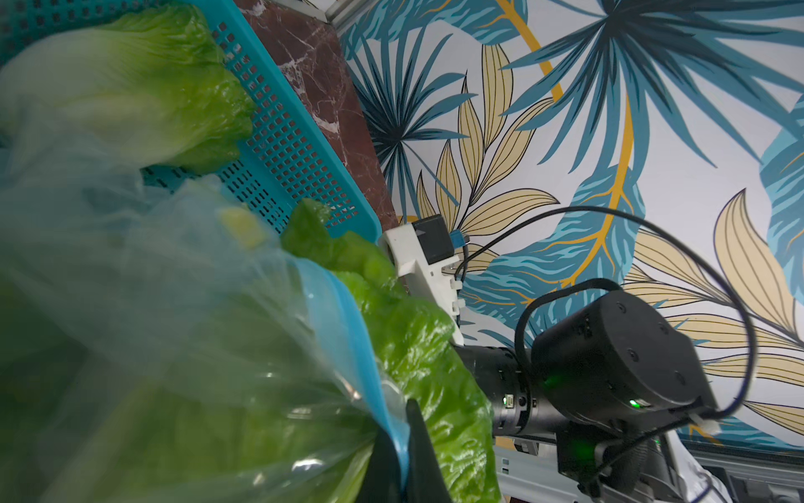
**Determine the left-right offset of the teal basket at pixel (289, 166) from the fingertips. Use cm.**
That's 16 cm to the left.

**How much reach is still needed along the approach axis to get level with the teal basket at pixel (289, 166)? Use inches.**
13 in.

